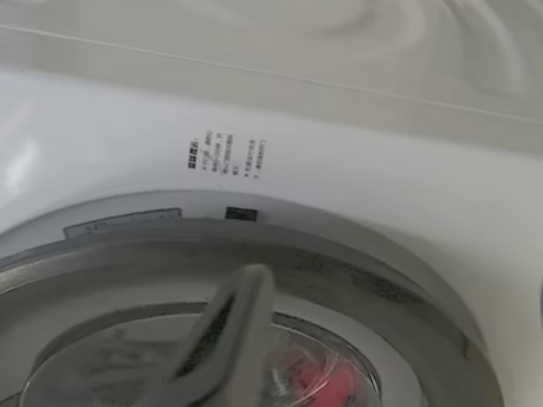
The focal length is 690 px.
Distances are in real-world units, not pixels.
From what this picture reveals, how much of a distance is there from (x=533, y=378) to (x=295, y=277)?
25.3cm

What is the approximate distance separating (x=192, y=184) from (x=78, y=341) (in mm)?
147

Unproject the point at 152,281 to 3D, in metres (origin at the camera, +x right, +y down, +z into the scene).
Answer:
(-0.071, 0.047, 0.423)

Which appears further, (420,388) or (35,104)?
(420,388)

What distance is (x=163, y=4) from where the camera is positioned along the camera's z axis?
0.501 m

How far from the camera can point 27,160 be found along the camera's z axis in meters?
0.423

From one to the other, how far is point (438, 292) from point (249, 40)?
0.213 m

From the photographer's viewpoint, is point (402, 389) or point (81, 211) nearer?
point (81, 211)

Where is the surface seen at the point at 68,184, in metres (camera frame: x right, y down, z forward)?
(-0.120, -0.011, 0.432)

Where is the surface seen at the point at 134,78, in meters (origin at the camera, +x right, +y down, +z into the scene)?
(-0.077, -0.070, 0.408)

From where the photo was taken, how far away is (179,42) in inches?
17.91

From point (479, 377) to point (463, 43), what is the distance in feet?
0.902

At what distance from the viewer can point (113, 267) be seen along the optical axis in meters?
0.408

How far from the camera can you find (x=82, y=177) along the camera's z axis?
0.430 m

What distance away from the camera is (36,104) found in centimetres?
40.2

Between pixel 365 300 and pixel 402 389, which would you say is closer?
pixel 365 300

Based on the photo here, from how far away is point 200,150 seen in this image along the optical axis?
0.416m

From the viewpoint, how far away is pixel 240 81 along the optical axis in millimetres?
428

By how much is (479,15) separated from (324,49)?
0.732 feet

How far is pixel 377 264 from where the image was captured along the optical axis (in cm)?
42.2

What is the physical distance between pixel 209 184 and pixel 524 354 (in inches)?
11.18
